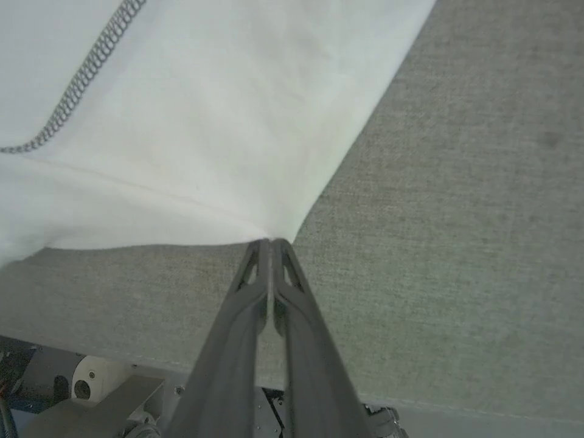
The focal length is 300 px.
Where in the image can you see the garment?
(173, 121)

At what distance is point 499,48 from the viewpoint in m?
0.098

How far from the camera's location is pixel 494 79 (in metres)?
0.099

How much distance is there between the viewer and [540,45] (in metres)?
0.097

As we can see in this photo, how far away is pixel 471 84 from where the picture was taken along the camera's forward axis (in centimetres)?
10.0
